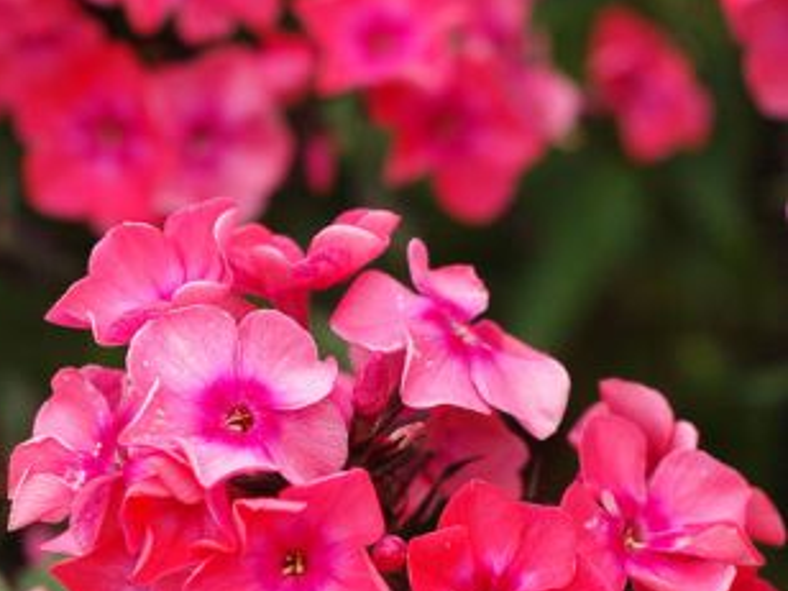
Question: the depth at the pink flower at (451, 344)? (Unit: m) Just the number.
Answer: 0.399

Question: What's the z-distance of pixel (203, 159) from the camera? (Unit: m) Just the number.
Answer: 0.542

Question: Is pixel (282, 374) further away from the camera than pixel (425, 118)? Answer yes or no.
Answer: No.

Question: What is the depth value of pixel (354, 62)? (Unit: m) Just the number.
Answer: 0.547

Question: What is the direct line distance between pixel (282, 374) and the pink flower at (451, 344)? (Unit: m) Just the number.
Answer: 0.021

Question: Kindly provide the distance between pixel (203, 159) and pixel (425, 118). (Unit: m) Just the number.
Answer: 0.036

